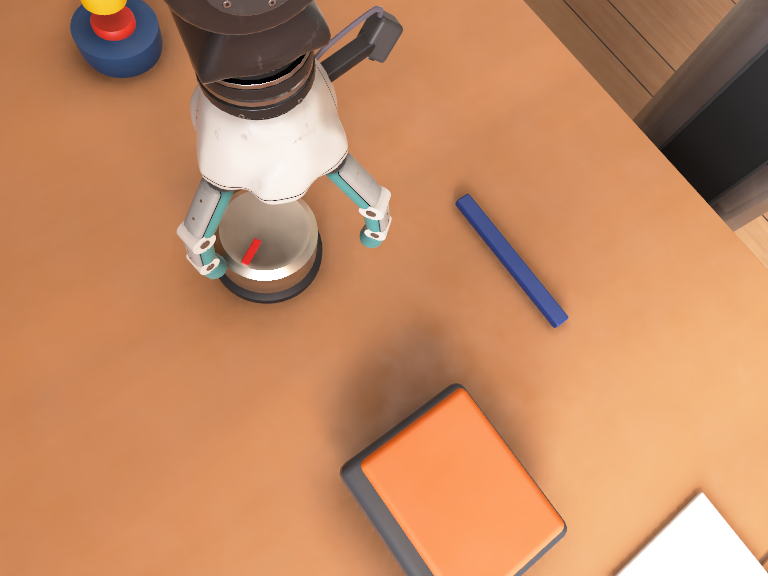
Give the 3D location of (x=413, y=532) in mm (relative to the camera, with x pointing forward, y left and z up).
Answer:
(389, -19, -161)

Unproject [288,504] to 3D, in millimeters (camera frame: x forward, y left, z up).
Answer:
(428, 69, -157)

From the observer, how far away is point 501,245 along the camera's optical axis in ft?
1.680

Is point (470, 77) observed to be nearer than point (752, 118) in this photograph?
Yes

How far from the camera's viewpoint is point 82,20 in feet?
1.661

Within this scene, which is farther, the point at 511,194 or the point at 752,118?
the point at 752,118

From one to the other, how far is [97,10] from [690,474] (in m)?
0.606

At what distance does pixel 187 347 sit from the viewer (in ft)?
1.492

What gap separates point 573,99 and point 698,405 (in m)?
0.311

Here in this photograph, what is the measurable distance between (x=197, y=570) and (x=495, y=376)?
26.2 centimetres

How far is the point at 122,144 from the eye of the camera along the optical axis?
19.83 inches

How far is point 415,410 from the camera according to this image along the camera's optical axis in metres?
0.426

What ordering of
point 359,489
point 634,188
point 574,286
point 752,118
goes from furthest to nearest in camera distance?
point 752,118 > point 634,188 > point 574,286 > point 359,489

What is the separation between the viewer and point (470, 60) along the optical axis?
1.927 feet

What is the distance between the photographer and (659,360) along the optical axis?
1.667 feet

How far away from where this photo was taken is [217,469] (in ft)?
1.408

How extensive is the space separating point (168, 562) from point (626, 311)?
0.414 meters

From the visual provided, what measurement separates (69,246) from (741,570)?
22.90 inches

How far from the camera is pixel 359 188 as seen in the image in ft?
1.217

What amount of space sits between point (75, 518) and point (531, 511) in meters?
0.313

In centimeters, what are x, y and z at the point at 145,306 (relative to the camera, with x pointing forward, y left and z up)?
(46.1, 18.6, -1.4)

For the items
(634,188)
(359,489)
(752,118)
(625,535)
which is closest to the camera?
(359,489)

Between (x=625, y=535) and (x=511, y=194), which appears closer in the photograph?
(x=625, y=535)
